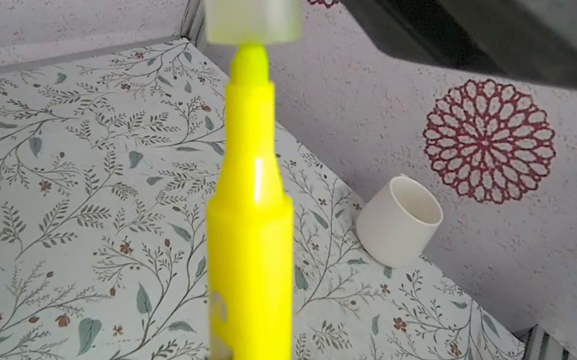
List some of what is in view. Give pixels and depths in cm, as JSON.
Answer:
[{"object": "bright yellow pen", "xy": [252, 260], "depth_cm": 7.8}, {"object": "white cup", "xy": [397, 218], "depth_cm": 63.5}]

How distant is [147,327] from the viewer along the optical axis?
46.5 centimetres

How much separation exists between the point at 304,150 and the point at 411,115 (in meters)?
0.17

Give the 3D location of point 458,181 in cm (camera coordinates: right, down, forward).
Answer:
(25.0, -0.3, 72.8)

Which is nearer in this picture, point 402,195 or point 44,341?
point 44,341

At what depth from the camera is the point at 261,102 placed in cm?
7.4

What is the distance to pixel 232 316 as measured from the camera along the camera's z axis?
0.08m

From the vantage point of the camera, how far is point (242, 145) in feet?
0.25

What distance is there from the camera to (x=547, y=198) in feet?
2.20

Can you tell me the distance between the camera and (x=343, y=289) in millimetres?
613

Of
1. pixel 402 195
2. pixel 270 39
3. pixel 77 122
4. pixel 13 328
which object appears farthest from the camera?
pixel 402 195

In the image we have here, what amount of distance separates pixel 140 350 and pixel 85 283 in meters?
0.08

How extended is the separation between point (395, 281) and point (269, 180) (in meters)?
0.62

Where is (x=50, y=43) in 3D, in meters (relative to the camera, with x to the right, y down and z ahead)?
(-0.365, -0.197, 0.679)

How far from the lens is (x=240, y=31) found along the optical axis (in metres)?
0.07

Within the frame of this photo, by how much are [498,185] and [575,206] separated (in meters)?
0.09

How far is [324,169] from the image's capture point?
766mm

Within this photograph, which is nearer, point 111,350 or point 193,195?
point 111,350
